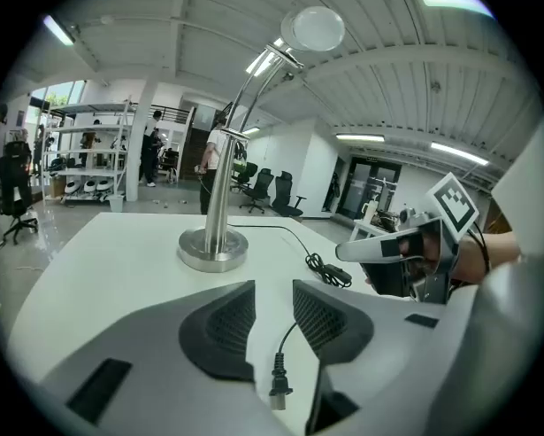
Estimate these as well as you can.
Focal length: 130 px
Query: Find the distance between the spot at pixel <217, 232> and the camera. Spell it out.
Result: twenty-five centimetres
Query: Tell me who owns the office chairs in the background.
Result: I can't tell who owns the chairs from a photo.
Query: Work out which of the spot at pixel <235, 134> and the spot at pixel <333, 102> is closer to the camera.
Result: the spot at pixel <235, 134>
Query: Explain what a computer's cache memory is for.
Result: Cache memory keeps frequently used data close to the processor so it can be accessed faster.
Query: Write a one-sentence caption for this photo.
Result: A metal lamp stands on a white table between grippers in a busy open workspace.
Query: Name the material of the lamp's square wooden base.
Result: The base is round and metallic, not square or wooden.
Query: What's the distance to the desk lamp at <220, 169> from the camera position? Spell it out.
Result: twenty-two centimetres
